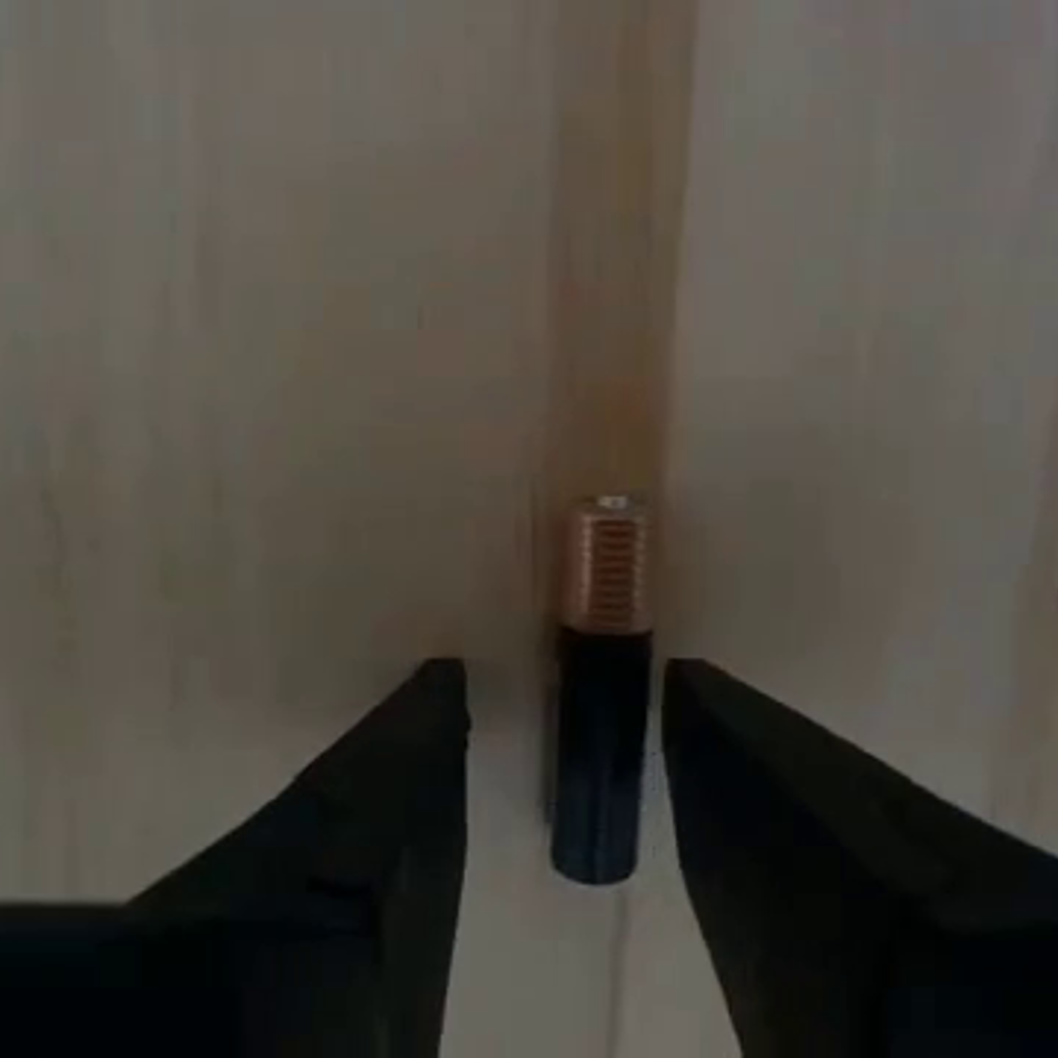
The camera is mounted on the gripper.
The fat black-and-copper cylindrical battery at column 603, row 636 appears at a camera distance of 4.1 in.
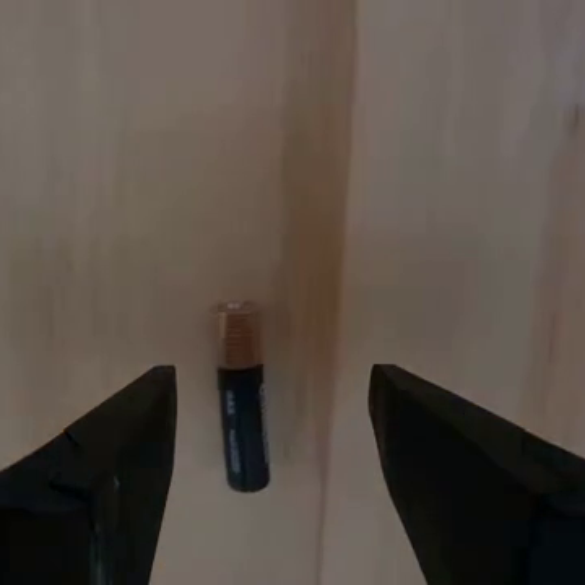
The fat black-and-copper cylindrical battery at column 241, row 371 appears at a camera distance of 4.6 in.
